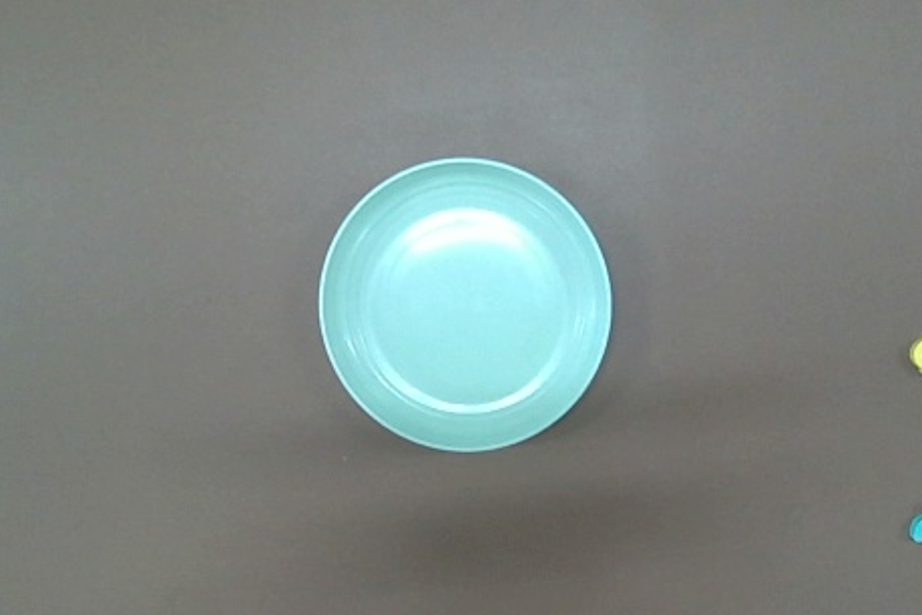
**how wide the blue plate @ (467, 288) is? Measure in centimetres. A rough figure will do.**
~20 centimetres.

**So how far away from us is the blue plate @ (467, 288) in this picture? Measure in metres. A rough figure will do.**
~0.54 metres.

